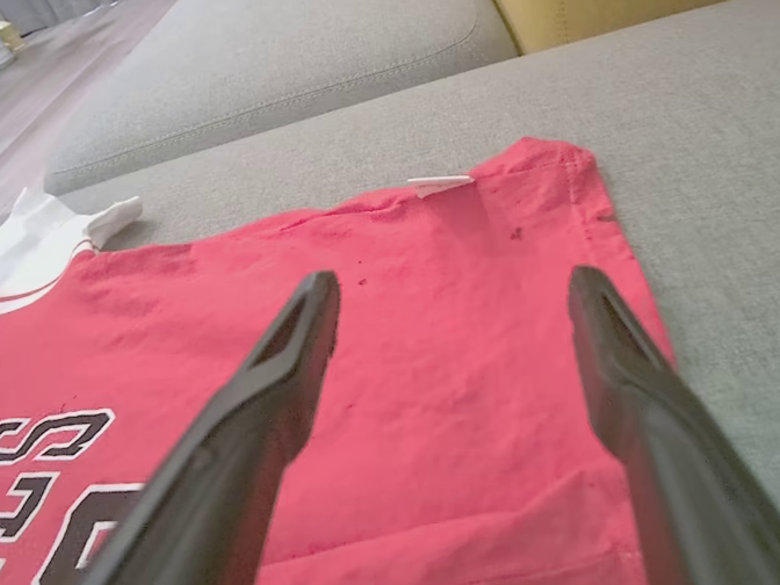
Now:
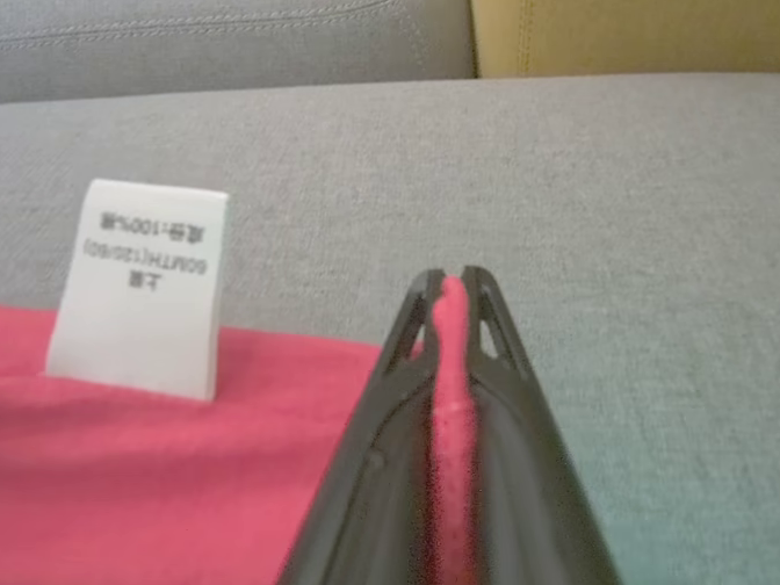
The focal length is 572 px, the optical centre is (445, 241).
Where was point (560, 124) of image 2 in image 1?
[598, 44]
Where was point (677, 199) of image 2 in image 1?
[680, 50]
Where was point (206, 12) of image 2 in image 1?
[341, 75]
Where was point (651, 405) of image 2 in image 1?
[683, 119]
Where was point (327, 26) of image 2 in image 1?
[424, 65]
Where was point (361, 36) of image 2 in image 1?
[448, 67]
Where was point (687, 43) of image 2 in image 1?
[678, 5]
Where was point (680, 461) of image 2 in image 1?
[705, 131]
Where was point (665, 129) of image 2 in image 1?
[667, 30]
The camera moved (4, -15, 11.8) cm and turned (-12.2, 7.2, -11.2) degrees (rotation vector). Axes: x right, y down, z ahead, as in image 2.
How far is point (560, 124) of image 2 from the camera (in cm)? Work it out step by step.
In image 1: (598, 44)
Lens distortion: small
With the camera's turn undone = (598, 44) rotated by (12.2, -7.2, 11.2) degrees = (584, -65)
Disparity in y = -65 − 124 = -189 px
Pixels from centre = -65 − 241 = -306 px
Depth = (focal length × move down − pixels from centre × move ahead) ÷ disparity = (572 × (-15) − (-306) × 11.8) ÷ (-189) = (-8580 − (-3610.8)) ÷ (-189) = -4969.2 ÷ (-189) = 26.3 cm
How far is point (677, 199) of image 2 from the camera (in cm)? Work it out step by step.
In image 1: (680, 50)
Lens distortion: small
With the camera's turn undone = (680, 50) rotated by (12.2, -7.2, 11.2) degrees = (662, -37)
Disparity in y = -37 − 199 = -236 px
Pixels from centre = -37 − 241 = -278 px
Depth = (focal length × move down − pixels from centre × move ahead) ÷ disparity = (572 × (-15) − (-278) × 11.8) ÷ (-236) = (-8580 − (-3280.4)) ÷ (-236) = -5299.6 ÷ (-236) = 22.5 cm
